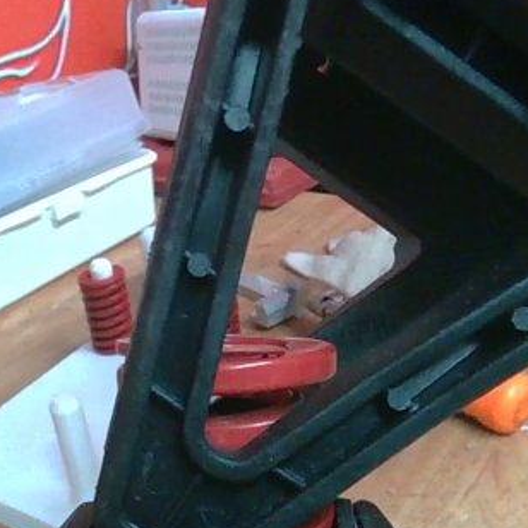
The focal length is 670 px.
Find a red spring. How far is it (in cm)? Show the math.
Pixel: (107, 306)
Edges: (99, 259), (114, 352)
Apparent span = √((114 − 99)² + (352 − 259)²) = 94 px
Physical span ≈ 6.1 cm
Distance from the camera = focal length × physical span / apparent span = 670 × 6.1 / 94 = 43.5 cm
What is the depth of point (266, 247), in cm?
59.6
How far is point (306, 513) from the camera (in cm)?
7.1
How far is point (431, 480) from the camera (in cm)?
32.6
